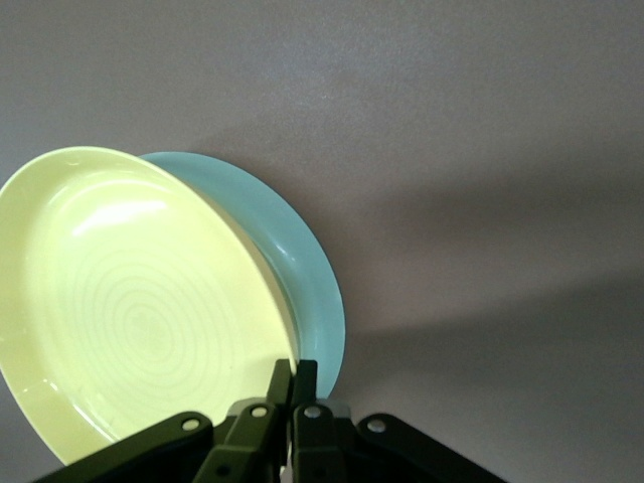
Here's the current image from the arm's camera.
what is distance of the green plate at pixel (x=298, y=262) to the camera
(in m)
0.193 m.
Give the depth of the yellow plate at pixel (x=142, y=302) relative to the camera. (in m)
0.201 m.
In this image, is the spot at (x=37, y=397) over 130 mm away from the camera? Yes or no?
Yes.
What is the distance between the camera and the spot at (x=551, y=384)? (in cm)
17.9 cm.
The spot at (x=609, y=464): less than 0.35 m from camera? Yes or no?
Yes.
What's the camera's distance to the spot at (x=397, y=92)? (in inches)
6.6 in.
